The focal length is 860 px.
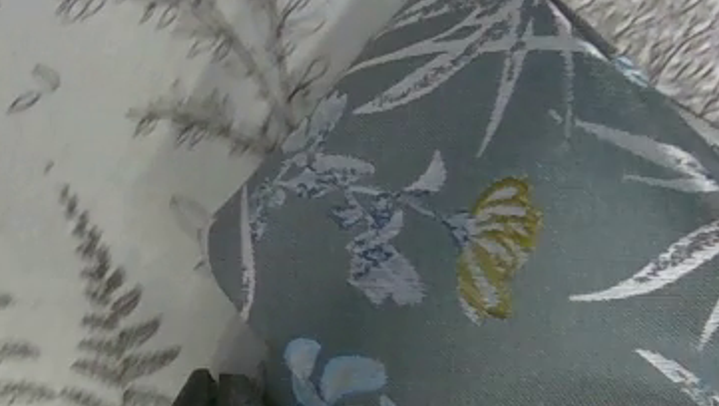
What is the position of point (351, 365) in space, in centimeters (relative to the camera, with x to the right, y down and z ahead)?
(-0.1, 2.2, 11.5)

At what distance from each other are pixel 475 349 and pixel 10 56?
0.293 ft

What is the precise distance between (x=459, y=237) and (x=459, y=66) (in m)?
0.02

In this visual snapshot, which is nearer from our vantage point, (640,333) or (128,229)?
(640,333)

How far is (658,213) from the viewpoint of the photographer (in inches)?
4.44

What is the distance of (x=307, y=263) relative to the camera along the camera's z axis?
0.12 m

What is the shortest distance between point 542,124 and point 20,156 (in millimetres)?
84

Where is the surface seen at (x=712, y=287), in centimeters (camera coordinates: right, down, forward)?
(4.2, 1.1, 11.2)

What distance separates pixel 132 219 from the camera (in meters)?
0.14

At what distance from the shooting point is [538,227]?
113 mm

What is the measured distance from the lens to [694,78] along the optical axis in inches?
6.67

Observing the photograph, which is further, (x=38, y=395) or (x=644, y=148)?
(x=38, y=395)

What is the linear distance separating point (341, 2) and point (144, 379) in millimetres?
74

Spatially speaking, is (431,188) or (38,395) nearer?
(431,188)

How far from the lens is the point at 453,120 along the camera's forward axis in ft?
0.38

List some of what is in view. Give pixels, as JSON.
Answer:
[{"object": "grey floral tie", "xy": [608, 317]}]

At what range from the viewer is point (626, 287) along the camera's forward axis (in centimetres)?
11.2

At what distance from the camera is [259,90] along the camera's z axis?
15.0 cm
